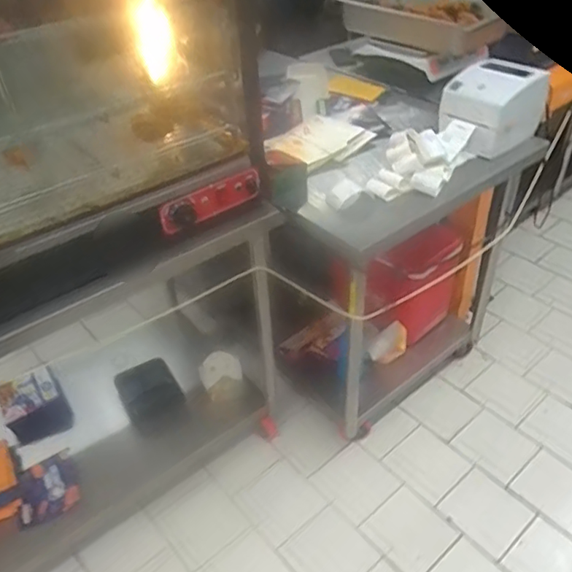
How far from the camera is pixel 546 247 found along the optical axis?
251.2 cm

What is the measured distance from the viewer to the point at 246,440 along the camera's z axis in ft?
5.506

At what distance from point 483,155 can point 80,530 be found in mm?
1444

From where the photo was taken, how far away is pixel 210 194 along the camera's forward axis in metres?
1.109

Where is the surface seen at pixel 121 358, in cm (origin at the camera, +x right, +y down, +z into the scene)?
(-54.3, 23.9, 180.2)

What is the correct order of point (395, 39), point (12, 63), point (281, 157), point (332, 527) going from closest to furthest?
1. point (12, 63)
2. point (281, 157)
3. point (332, 527)
4. point (395, 39)

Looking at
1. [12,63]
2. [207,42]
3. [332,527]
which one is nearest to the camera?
[12,63]

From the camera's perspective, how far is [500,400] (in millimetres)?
1856

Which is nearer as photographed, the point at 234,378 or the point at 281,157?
the point at 281,157

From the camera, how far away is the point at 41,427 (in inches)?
64.21

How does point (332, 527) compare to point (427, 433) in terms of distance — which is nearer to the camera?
point (332, 527)

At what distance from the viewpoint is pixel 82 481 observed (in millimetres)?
1506

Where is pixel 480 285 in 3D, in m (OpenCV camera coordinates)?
(0.664, -0.001, 1.866)

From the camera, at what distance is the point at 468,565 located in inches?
56.14

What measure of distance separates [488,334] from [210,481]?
116.8 cm

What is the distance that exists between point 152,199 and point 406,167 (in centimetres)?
59.2

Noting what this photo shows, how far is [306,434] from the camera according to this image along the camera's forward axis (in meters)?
1.738

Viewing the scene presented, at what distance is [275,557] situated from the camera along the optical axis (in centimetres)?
147.9

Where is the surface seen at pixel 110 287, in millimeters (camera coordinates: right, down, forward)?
(-331, 2, 1029)

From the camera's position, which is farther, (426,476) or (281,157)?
(426,476)

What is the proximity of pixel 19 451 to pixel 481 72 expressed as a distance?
64.81 inches

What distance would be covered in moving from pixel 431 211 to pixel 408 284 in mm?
325

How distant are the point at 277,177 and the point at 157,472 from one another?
912 millimetres
